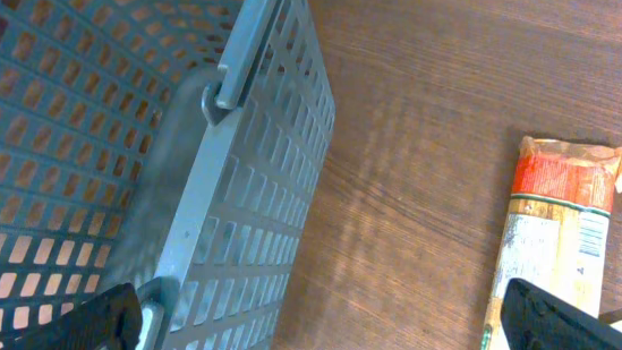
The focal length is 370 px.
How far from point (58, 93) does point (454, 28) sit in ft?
1.451

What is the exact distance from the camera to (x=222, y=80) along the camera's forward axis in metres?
0.164

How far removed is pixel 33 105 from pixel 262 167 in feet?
0.830

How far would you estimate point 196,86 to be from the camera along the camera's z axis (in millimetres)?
505

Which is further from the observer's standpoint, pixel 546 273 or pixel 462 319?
pixel 462 319

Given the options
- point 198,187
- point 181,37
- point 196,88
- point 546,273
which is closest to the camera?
point 198,187

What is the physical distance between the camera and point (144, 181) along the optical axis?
18.86 inches

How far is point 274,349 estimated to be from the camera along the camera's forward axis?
1.352 feet

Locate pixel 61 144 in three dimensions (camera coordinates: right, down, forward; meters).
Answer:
(-0.250, -0.031, 0.376)

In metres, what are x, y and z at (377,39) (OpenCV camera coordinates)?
(0.088, -0.178, 0.475)

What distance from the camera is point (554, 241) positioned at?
0.323m

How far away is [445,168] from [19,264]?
447 mm

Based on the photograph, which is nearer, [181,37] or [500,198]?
[500,198]

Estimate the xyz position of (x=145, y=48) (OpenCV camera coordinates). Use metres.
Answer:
(-0.192, -0.148, 0.431)

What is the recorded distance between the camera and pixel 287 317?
16.42 inches

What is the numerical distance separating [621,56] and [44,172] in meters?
0.610

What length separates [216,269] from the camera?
0.201 meters

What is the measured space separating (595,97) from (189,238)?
0.430 meters

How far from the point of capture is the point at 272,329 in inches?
15.27

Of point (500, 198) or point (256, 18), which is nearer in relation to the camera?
point (256, 18)

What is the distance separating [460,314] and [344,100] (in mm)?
278

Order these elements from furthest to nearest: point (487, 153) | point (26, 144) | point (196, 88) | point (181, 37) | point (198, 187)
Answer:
point (196, 88), point (181, 37), point (487, 153), point (26, 144), point (198, 187)

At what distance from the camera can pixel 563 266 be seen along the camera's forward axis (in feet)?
1.038
